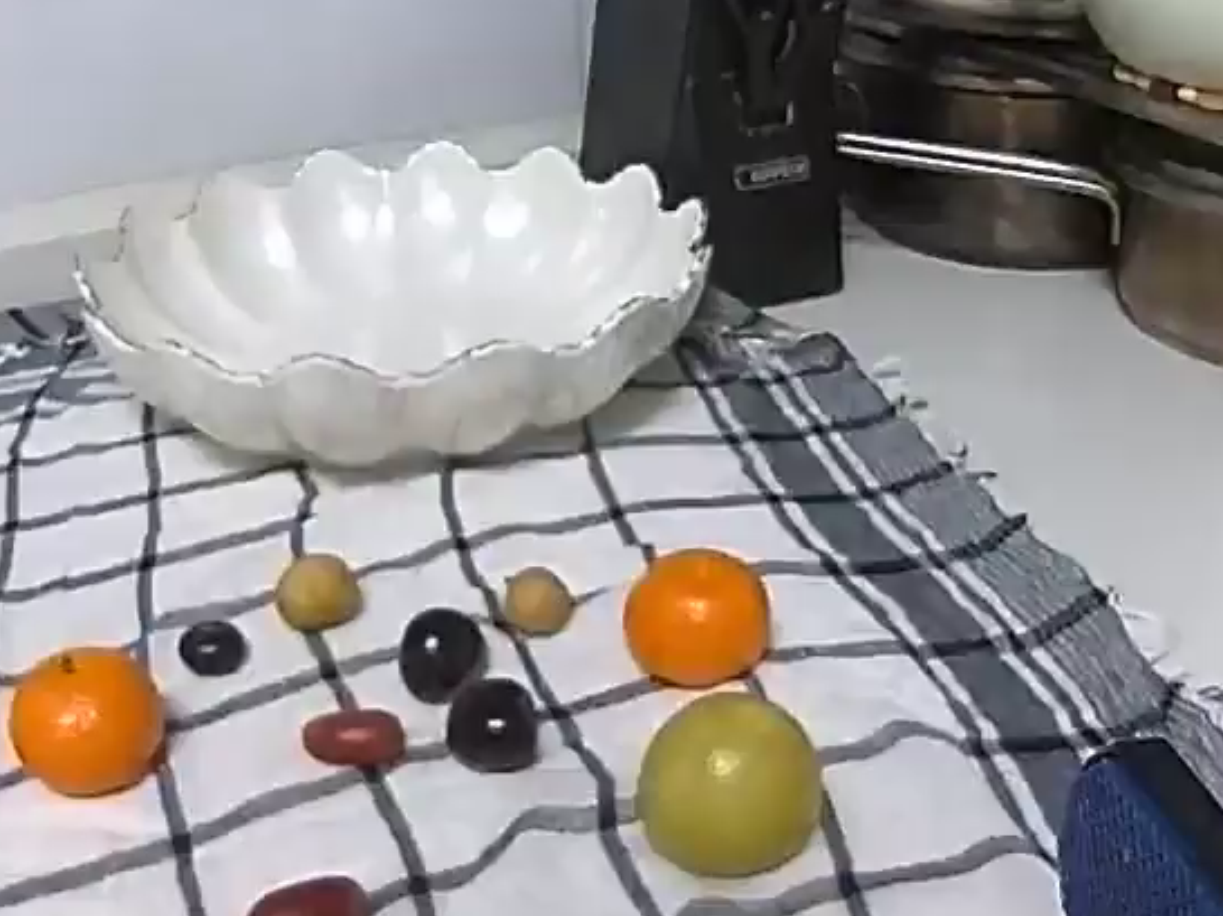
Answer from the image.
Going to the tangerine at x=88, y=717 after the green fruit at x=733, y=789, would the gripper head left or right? left
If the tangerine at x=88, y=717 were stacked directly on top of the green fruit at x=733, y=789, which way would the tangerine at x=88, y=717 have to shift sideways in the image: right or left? right
